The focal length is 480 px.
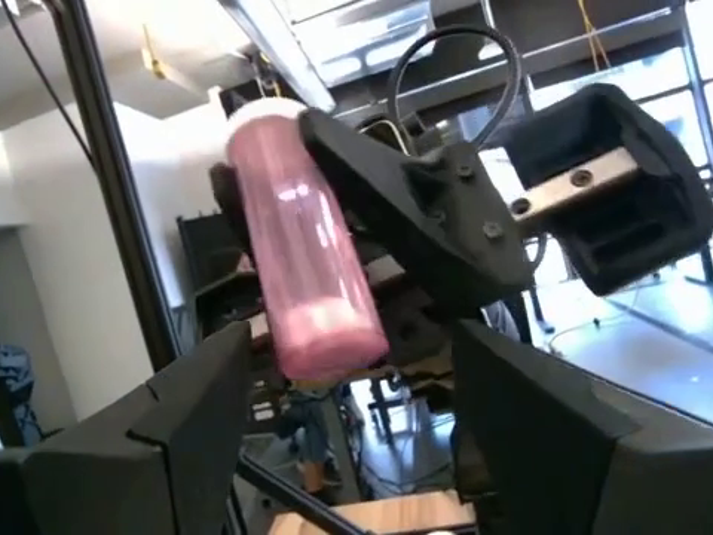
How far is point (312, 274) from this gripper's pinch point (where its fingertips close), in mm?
21

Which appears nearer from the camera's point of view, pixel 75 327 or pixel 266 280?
pixel 266 280

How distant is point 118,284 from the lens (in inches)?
142.20

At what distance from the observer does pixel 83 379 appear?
371.3cm

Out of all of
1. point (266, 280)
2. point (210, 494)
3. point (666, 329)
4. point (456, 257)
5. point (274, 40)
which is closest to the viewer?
point (210, 494)

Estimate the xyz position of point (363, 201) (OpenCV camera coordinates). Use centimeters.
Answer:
(0.2, -1.7, 12.7)

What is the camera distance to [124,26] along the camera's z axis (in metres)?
2.811

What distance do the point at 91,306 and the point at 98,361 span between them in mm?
445

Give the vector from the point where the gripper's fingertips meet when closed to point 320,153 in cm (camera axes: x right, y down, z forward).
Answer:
(-1.1, -4.6, 0.9)

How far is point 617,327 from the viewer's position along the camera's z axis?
4023 millimetres

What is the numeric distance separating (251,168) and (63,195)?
4.163m

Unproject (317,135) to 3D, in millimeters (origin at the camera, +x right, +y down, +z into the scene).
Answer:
(-10, -32, 117)

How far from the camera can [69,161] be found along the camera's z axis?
3.542m

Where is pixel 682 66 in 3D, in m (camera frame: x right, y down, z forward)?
(2.417, -1.498, 3.757)

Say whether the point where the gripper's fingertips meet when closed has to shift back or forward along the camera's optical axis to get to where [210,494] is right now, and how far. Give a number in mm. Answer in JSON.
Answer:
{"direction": "back", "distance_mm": 35}

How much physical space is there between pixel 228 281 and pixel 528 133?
0.442ft

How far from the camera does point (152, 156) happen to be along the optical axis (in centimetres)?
370.3

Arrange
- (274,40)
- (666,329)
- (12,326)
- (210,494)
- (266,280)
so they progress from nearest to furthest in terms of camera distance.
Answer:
(210,494)
(266,280)
(274,40)
(12,326)
(666,329)

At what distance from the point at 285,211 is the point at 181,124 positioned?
13.522 feet

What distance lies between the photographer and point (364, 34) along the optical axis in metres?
3.646

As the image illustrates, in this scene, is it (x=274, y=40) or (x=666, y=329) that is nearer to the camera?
(x=274, y=40)

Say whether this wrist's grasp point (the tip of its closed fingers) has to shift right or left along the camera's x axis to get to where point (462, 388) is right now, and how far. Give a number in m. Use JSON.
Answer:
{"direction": "right", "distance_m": 0.020}

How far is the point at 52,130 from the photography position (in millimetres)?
3526

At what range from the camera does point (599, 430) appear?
0.063 m

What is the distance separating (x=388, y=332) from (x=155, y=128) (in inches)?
160.26

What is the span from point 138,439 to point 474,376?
2.48 inches

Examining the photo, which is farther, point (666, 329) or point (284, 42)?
point (666, 329)
